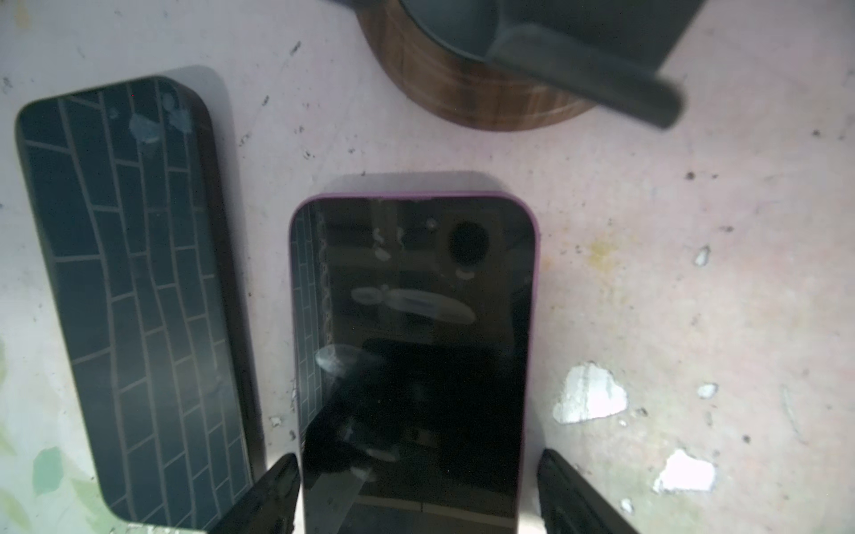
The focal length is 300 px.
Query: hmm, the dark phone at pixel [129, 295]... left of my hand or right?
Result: left
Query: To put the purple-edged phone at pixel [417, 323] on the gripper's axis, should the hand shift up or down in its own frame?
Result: up
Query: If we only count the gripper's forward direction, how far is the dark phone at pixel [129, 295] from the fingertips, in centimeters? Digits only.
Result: 3.3
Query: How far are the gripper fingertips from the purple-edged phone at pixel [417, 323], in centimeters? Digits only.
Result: 4.3
